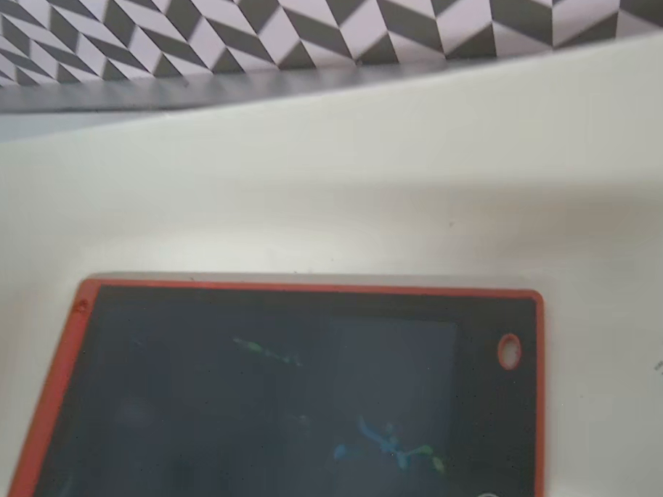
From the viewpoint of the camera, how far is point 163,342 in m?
0.219

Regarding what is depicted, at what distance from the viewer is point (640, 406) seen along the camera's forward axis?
150mm

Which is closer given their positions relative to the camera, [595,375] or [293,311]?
[595,375]

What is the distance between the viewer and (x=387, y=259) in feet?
0.650

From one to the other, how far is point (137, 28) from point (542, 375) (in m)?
0.284

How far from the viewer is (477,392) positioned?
0.166 meters

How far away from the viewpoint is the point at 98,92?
359 mm

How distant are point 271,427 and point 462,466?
7.2 cm

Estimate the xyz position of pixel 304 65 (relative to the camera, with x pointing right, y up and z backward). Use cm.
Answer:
(-1.5, 9.7, -28.1)

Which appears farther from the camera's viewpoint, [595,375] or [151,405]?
[151,405]

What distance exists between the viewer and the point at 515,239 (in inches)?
7.22

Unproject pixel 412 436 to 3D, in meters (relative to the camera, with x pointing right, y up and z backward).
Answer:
(0.029, -0.061, -0.168)

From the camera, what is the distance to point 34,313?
0.811 feet

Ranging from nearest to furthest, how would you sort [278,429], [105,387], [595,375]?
[595,375]
[278,429]
[105,387]

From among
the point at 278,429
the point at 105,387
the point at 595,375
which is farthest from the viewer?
the point at 105,387

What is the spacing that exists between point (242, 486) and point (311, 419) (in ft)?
0.119

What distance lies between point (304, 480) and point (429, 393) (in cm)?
5.5

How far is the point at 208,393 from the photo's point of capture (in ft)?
0.663

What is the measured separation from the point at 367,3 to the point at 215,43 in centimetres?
10.3

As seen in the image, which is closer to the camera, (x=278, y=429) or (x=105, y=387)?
(x=278, y=429)

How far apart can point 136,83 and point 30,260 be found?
154 mm

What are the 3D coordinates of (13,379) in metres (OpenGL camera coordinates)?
(-0.158, -0.061, -0.239)

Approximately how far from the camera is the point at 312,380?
0.188 metres
